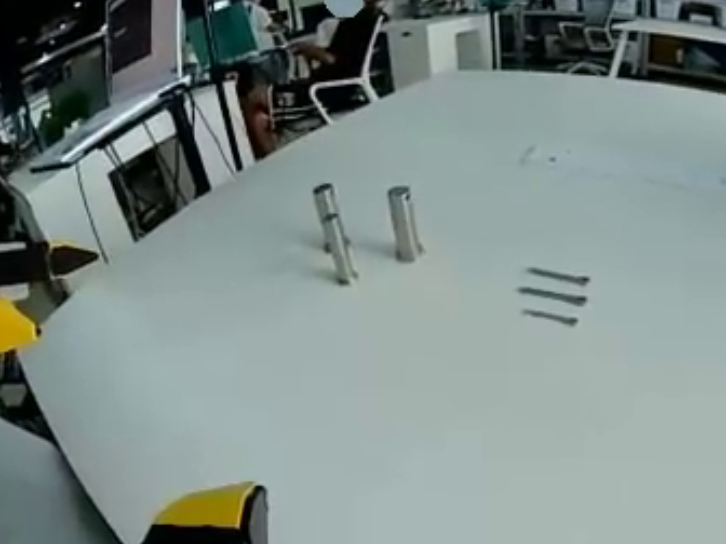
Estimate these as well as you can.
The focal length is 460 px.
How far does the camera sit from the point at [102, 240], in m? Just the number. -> 1.816
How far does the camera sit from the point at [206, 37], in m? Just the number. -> 1.747
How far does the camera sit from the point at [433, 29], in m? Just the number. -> 3.205
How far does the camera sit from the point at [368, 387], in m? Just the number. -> 0.292
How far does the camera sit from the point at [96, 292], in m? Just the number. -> 0.517
